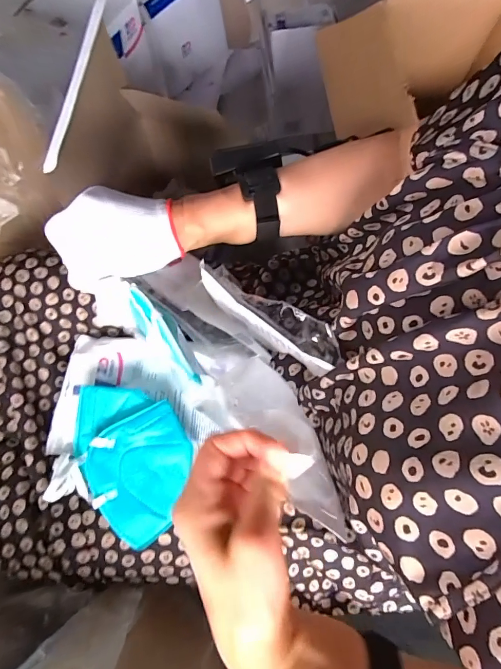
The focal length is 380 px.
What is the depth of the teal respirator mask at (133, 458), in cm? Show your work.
Edges: (133, 388), (133, 550)
Real size ≈ 16.7 cm
Apparent size = 550 − 388 = 162 px
Depth = focal length × real size / apparent size = 380 × 16.7 / 162 = 39.2 cm
